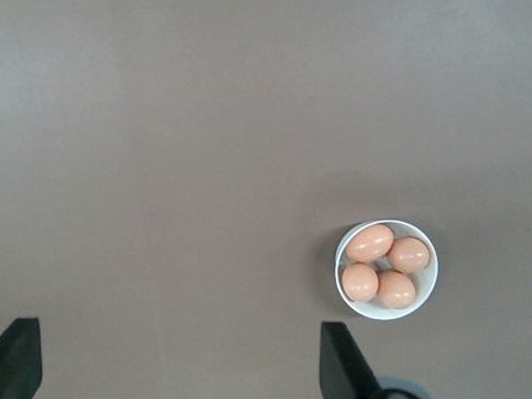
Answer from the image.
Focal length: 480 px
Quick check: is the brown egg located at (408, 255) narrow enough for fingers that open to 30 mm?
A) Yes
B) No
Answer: B
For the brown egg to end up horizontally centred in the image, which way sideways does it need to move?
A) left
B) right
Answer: A
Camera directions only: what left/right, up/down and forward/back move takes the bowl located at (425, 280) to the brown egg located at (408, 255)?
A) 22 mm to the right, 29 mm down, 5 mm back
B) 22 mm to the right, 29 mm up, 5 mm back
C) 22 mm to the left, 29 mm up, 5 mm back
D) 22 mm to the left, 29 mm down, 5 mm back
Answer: C
